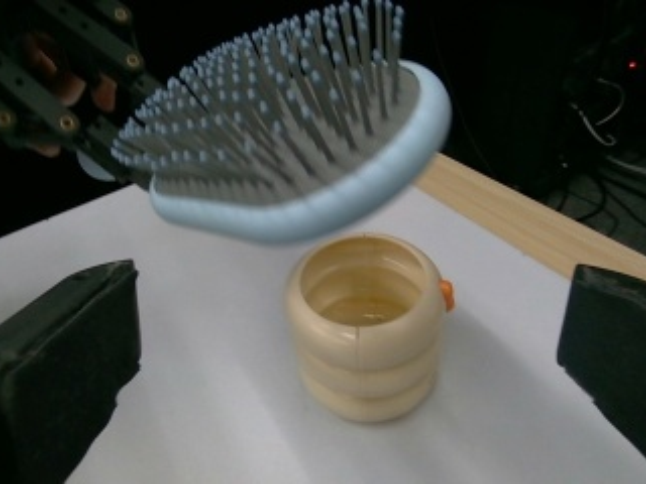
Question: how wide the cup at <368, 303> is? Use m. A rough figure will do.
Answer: ~0.10 meters

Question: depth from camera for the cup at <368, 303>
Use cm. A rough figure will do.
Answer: ~32 centimeters

